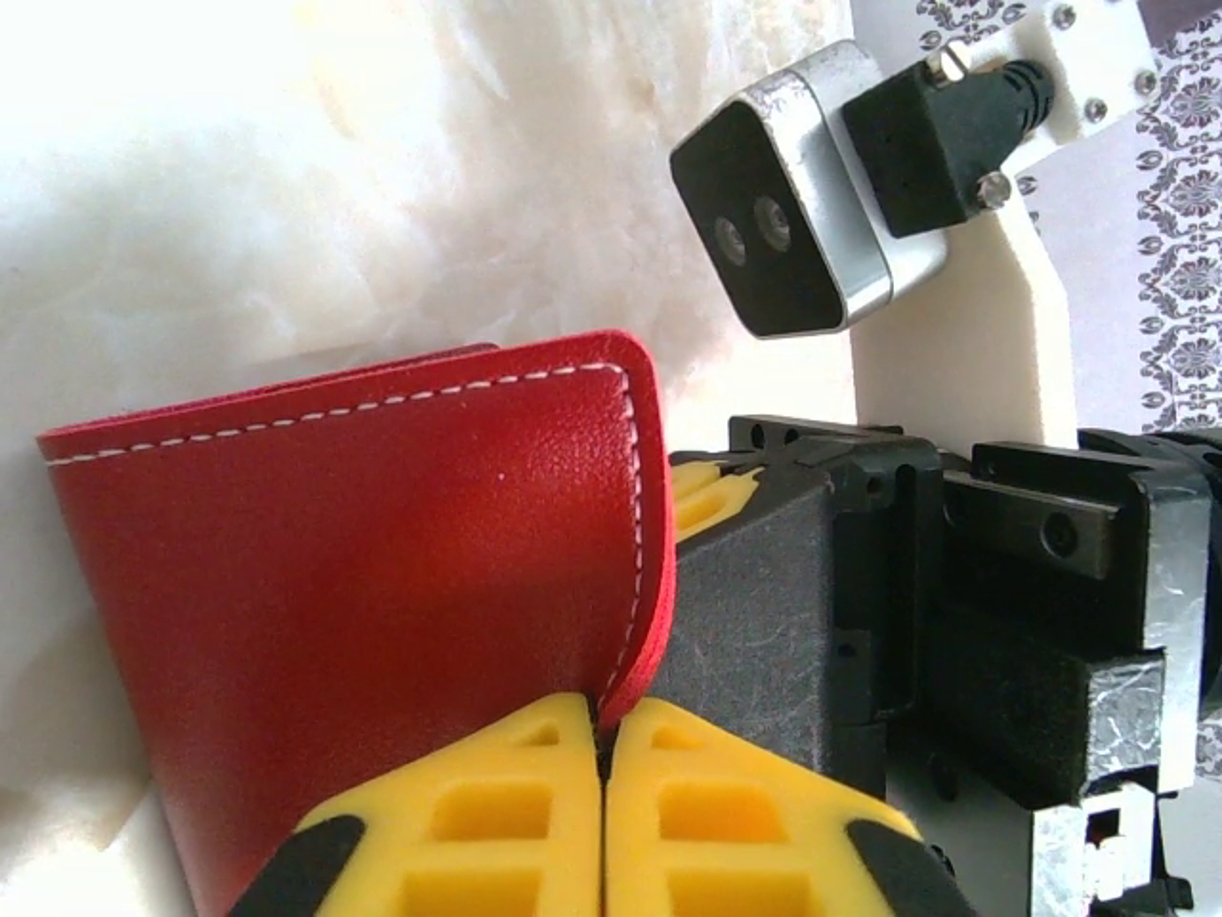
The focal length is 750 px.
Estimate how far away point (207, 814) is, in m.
0.092
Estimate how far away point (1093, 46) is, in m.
0.108
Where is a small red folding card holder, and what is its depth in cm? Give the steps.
Location: (346, 568)
Edges: (123, 676), (667, 491)
Span in pixels = √((667 − 123)² + (676 − 491)²) = 575 px
Actual span ≈ 6.8 cm
Depth = focal length × actual span / span in pixels = 750 × 6.8 / 575 = 8.9 cm
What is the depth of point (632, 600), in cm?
8.5
